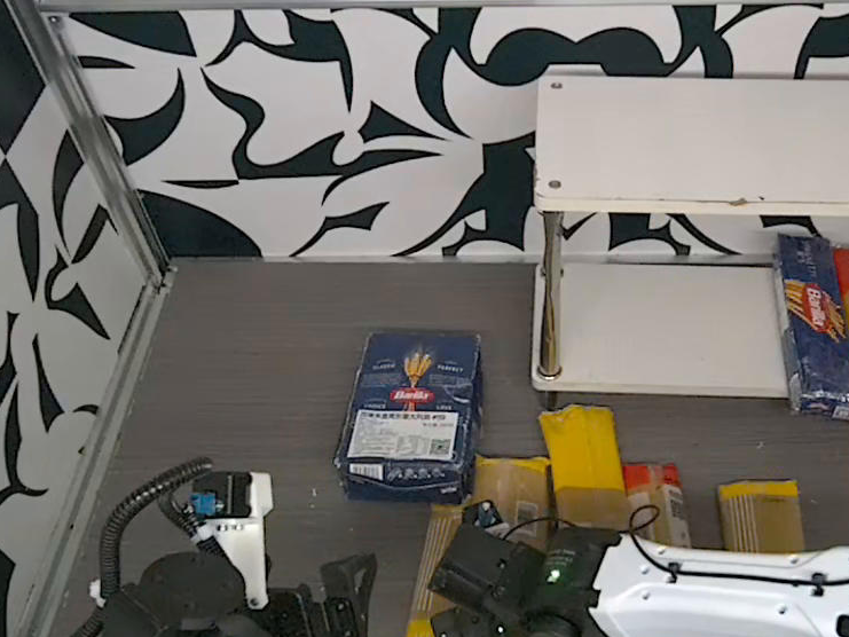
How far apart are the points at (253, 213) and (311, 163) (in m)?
0.128
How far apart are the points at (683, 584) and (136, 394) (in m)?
0.838
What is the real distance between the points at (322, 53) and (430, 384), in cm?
41.6
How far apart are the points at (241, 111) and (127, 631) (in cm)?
79.5
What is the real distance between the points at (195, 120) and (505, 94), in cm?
39.5
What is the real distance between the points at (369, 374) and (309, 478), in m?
0.138
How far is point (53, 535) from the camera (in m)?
1.021
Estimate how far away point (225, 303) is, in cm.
122.6
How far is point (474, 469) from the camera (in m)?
0.977
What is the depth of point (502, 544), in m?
0.670
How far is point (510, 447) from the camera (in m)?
1.032
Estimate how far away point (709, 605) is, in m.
0.541
